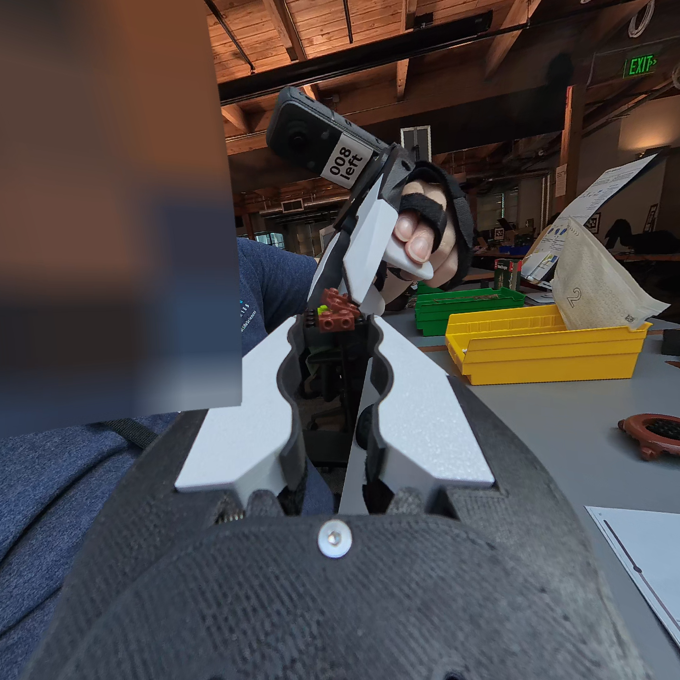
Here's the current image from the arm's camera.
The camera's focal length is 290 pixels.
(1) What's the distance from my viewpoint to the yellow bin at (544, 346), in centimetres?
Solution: 50.8 centimetres
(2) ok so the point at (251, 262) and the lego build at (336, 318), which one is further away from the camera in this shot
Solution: the point at (251, 262)
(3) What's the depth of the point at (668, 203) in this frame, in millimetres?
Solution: 4755 millimetres
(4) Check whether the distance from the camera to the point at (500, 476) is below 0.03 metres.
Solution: no
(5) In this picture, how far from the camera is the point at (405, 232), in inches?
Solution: 6.8 inches
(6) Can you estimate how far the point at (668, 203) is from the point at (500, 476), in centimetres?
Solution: 754.0 centimetres
